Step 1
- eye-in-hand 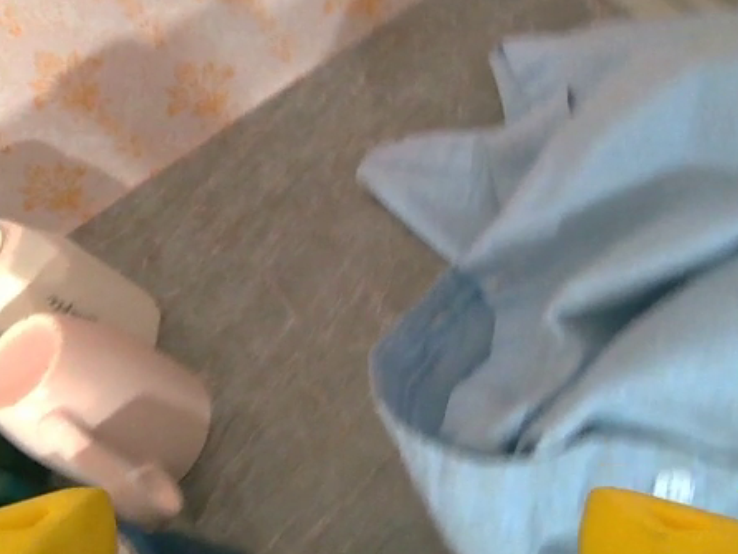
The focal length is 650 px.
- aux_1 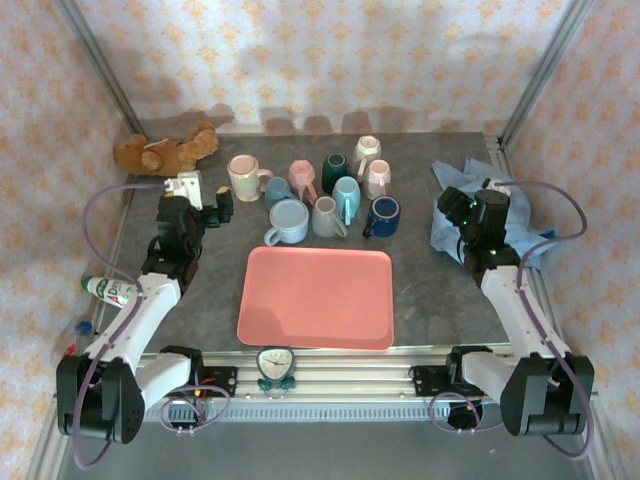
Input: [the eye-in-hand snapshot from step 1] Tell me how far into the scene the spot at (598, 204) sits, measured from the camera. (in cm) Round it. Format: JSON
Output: {"answer_cm": 22}
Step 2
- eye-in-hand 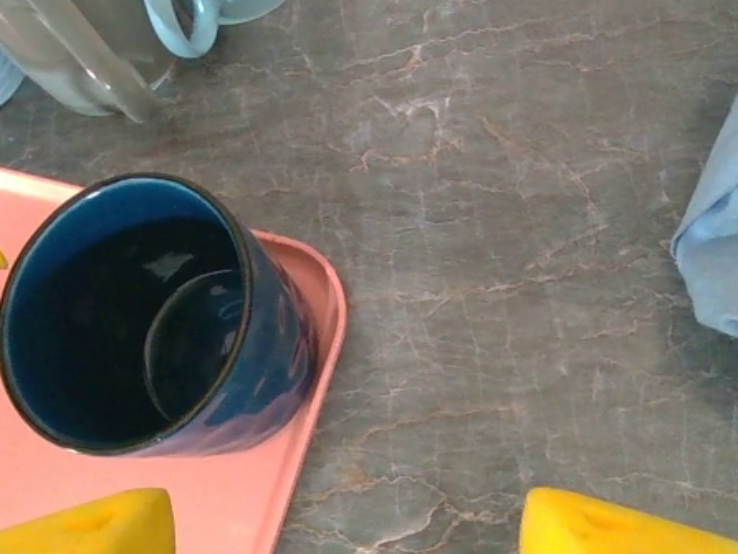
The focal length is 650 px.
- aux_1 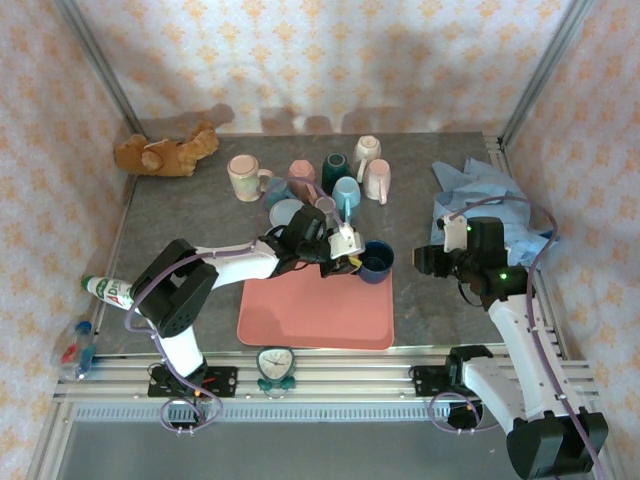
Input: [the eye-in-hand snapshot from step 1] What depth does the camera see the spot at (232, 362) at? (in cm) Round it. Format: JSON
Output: {"answer_cm": 39}
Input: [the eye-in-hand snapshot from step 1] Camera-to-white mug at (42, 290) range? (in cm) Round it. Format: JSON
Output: {"answer_cm": 35}
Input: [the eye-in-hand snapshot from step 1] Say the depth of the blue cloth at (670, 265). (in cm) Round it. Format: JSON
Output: {"answer_cm": 20}
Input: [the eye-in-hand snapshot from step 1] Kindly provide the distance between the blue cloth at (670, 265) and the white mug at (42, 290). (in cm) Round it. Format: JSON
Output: {"answer_cm": 31}
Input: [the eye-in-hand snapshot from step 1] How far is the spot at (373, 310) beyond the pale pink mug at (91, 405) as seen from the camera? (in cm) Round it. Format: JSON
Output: {"answer_cm": 6}
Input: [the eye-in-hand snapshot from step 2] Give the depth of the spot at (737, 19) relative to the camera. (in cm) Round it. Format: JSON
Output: {"answer_cm": 28}
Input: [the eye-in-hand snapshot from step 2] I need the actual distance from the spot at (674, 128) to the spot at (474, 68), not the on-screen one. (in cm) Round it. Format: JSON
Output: {"answer_cm": 9}
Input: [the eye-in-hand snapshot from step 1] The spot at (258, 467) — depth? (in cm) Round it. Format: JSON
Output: {"answer_cm": 34}
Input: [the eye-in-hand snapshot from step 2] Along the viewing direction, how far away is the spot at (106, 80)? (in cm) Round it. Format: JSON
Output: {"answer_cm": 28}
